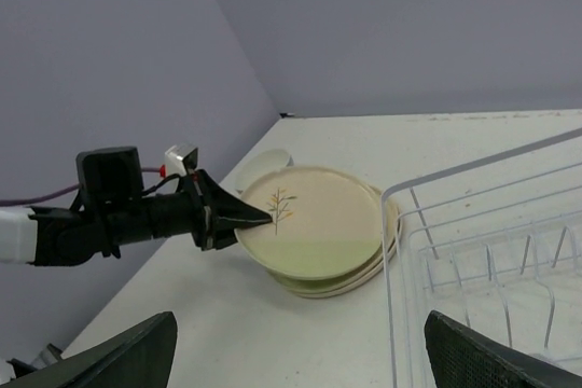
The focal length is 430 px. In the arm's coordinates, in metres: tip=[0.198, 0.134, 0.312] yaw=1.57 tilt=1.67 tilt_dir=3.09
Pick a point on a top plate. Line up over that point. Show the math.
Top plate: pixel (326, 231)
Going straight down, the gripper lands: below the image
Error right in the image ≈ -0.090 m
Error up in the image ≈ 0.352 m
Image right, in the arm's axes = (cos(yaw), sin(yaw)) = (cos(1.57), sin(1.57)) = (0.001, 1.000)
Image up, in the arm's axes = (-sin(yaw), cos(yaw)) = (-1.000, 0.001)
Move = error right · image right + error up · image up = -0.090 · (0.001, 1.000) + 0.352 · (-1.000, 0.001) = (-0.352, -0.090) m
New position = tip + move = (0.198, 0.134) + (-0.352, -0.090) = (-0.154, 0.044) m
Length of the move = √((-0.352)² + (-0.090)²) = 0.363 m
Lined up before the move (within 0.02 m)? 0.363 ≥ 0.02, so no
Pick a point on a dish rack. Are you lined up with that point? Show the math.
Dish rack: pixel (520, 244)
Going straight down, the gripper lands: below the image
Error right in the image ≈ 0.130 m
Error up in the image ≈ 0.266 m
Image right, in the arm's axes = (cos(yaw), sin(yaw)) = (cos(1.57), sin(1.57)) = (0.001, 1.000)
Image up, in the arm's axes = (-sin(yaw), cos(yaw)) = (-1.000, 0.001)
Move = error right · image right + error up · image up = 0.130 · (0.001, 1.000) + 0.266 · (-1.000, 0.001) = (-0.266, 0.130) m
New position = tip + move = (0.198, 0.134) + (-0.266, 0.130) = (-0.068, 0.264) m
Length of the move = √((-0.266)² + 0.130²) = 0.296 m
Lined up (within 0.02 m)? 0.296 ≥ 0.02, so no
